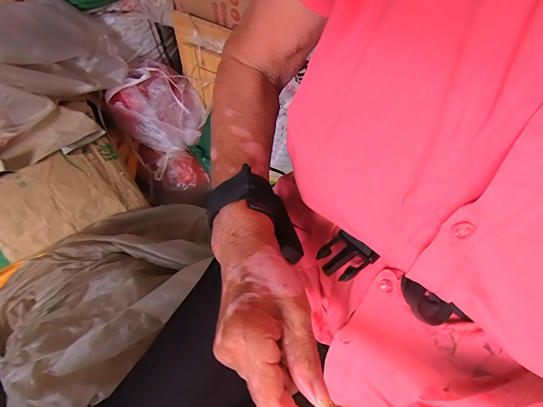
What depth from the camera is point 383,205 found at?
219 mm

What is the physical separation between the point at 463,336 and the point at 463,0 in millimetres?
202

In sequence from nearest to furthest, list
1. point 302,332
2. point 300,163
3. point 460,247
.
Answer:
point 460,247
point 302,332
point 300,163

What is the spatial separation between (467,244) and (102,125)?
2.985 ft

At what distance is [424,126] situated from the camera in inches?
7.65

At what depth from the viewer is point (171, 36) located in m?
0.998

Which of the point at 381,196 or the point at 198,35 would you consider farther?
the point at 198,35

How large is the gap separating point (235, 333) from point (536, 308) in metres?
0.162

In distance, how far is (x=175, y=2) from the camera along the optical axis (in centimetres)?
88.9

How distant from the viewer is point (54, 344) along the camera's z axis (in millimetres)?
604

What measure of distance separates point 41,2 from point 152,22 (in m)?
0.254

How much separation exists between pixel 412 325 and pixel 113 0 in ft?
3.206

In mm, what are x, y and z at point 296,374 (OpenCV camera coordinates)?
(15, 106, 205)

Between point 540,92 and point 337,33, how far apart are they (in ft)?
0.450

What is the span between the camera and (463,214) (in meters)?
0.182

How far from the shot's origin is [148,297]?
1.956 feet

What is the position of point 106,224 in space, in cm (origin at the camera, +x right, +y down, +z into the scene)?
(-39.8, 5.0, 80.0)

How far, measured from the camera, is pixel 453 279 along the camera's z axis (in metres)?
0.191

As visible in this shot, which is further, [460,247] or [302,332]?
[302,332]

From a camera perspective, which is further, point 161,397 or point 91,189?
point 91,189

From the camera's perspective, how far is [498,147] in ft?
0.548

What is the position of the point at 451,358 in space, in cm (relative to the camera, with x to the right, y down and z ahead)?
(13.0, 11.2, 23.9)

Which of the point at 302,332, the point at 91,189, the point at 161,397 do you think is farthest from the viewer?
the point at 91,189
